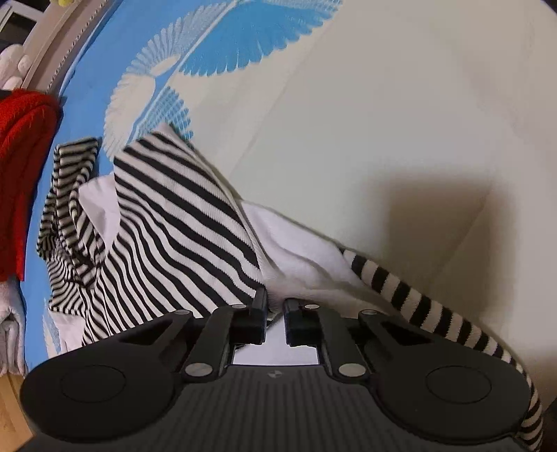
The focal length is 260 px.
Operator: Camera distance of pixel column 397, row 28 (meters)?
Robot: Approx. 0.150 meters
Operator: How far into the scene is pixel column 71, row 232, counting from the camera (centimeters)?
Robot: Approx. 28.3 centimeters
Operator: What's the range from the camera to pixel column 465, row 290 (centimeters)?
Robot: Approx. 12.6 centimeters
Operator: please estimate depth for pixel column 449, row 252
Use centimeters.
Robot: Approx. 13.2 centimeters
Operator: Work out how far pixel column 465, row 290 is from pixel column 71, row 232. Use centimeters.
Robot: Approx. 43.6 centimeters
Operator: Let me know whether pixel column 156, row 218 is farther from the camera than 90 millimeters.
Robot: Yep
